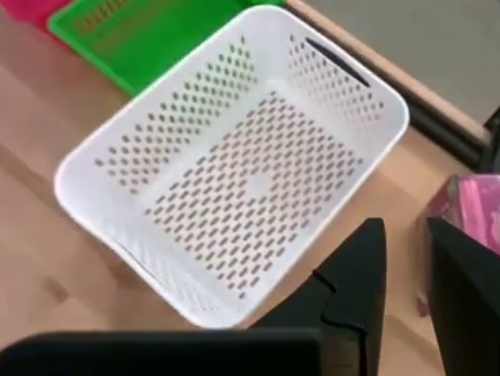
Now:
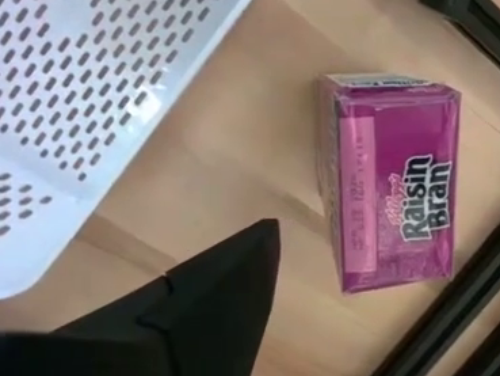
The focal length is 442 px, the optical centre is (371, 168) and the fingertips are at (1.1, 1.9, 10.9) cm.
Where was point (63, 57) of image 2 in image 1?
[256, 216]
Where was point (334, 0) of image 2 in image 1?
[420, 177]
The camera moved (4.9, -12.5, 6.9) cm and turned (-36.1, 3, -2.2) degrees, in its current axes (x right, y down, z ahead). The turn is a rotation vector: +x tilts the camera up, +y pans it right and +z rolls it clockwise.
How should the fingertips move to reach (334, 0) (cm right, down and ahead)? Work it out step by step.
In image 1: (420, 177)
Lens distortion: small
Without the rotation = (420, 177) rotated by (36.1, -3, 2.2) degrees = (410, -138)
Disparity in y = -138 - 0 = -138 px
Pixels from centre = -138 - 168 = -306 px
Depth = (focal length * move down - pixels from centre * move ahead) / disparity = (442 * (-12.5) - (-306) * 6.9) / (-138) = (-5525 - (-2111.4)) / (-138) = -3413.6 / (-138) = 24.7 cm
Right of the camera = (x - centre x) * depth / focal length = (334 - 371) * 24.7 / 442 = -2.1 cm
Down from the camera = (y - centre y) * depth / focal length = (0 - 168) * 24.7 / 442 = -9.4 cm
From the fingertips = (right, down, depth) - fingertips = (-2.1, -9.4, 24.7) - (1.1, 1.9, 10.9) = (-3.2, -11.3, 13.8) cm
Would closing now pinch that exact spot? no
